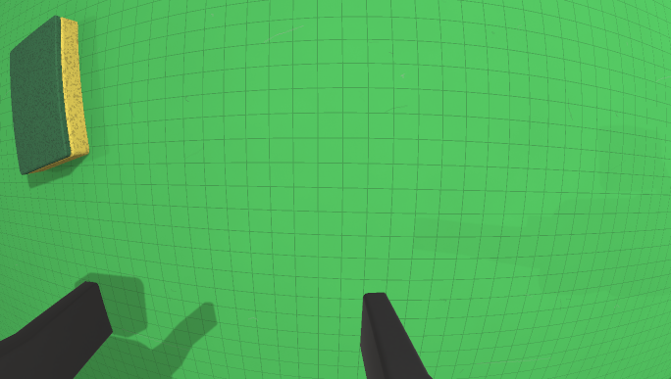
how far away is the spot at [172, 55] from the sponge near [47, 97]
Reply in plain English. The straight-line distance between the sponge near [47, 97] and the spot at [172, 55] is 99 millimetres.
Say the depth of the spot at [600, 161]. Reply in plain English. From the viewpoint of this photo, the spot at [600, 161] is 163 millimetres away.
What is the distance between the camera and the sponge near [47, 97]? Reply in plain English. The distance between the camera and the sponge near [47, 97] comes out to 156 millimetres.
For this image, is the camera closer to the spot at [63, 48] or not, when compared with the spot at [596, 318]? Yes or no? Yes.
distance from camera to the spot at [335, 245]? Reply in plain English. The spot at [335, 245] lies at roughly 185 millimetres from the camera.
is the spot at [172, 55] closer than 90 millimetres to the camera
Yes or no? No.
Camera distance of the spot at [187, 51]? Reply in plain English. Along the camera's viewing axis, the spot at [187, 51] is 171 millimetres out.
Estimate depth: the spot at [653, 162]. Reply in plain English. The photo places the spot at [653, 162] at a depth of 158 millimetres.
